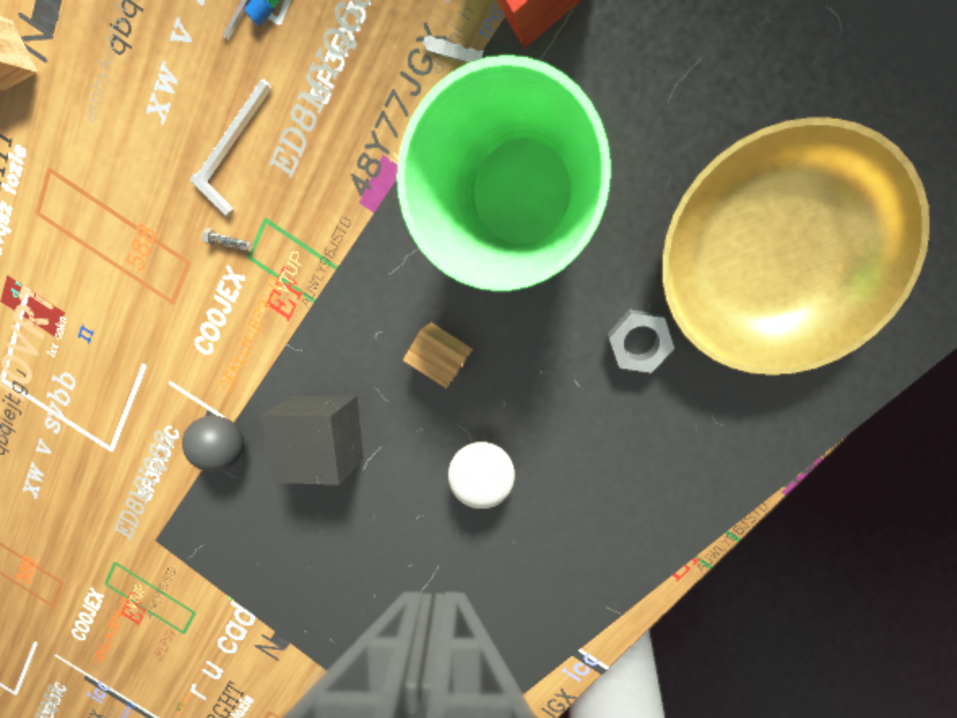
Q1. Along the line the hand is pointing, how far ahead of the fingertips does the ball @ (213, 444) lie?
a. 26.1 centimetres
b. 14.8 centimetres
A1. a

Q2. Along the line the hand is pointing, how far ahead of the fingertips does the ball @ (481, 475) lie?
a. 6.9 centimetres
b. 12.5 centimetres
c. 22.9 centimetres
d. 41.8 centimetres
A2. c

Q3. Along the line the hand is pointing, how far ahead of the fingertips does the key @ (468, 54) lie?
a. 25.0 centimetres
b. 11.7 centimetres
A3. a

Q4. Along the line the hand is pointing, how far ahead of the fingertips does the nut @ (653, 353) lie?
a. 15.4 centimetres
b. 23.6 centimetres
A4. b

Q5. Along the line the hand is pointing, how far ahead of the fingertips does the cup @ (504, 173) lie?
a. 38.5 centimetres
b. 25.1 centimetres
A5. b

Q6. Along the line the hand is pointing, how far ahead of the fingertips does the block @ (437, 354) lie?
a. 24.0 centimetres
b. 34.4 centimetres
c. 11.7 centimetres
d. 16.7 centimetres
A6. a

